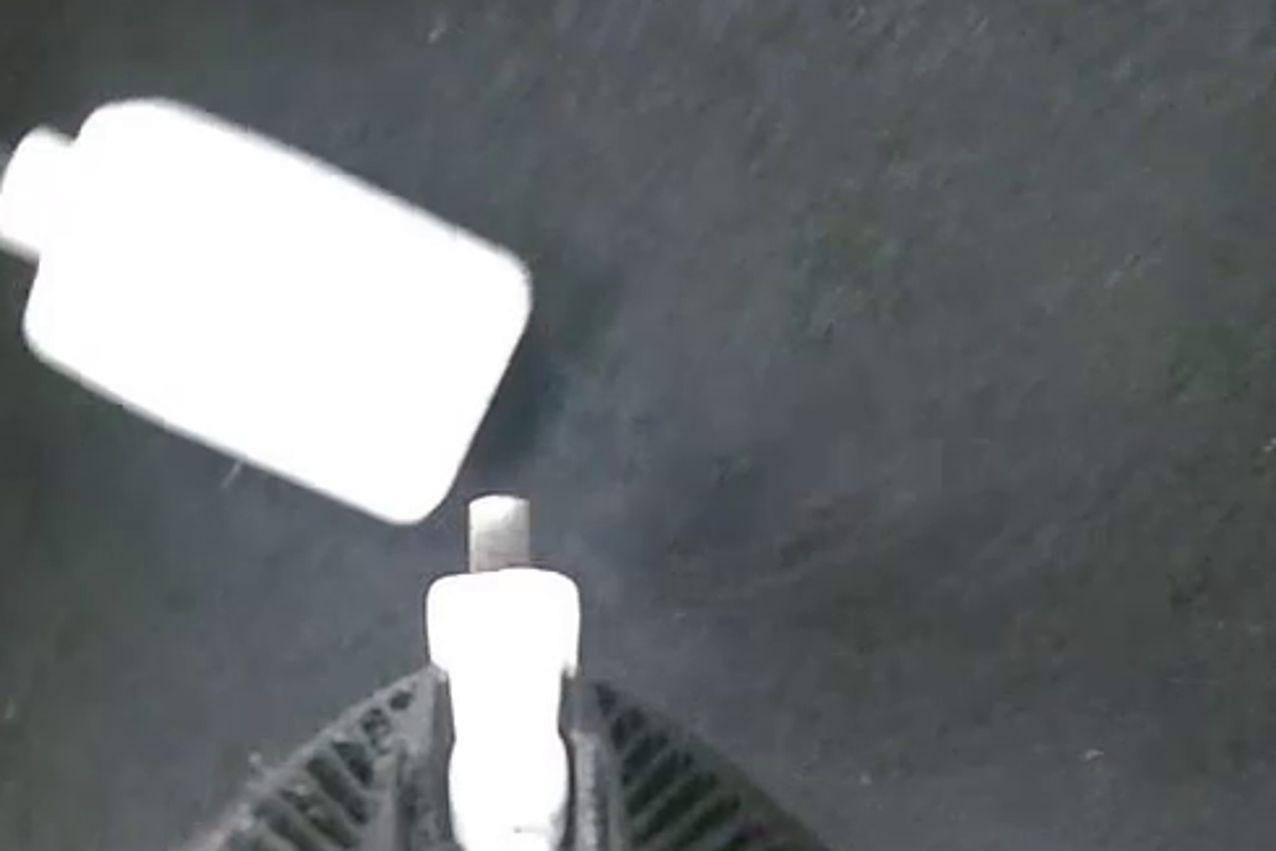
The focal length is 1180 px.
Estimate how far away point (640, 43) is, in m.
0.135
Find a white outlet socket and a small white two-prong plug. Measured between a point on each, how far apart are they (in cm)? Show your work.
White outlet socket: pixel (270, 314), depth ≈ 12.6 cm
Small white two-prong plug: pixel (504, 630), depth ≈ 12.6 cm
Gap across the image ≈ 4.2 cm
Depth gap = 12.6 - 12.6 = 0.0 cm
Total distance = sqrt(gap across the image^2 + depth gap^2) = sqrt(4.2^2 + 0.0^2) = 4.2 cm
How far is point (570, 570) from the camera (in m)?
0.157
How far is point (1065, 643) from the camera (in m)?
0.161
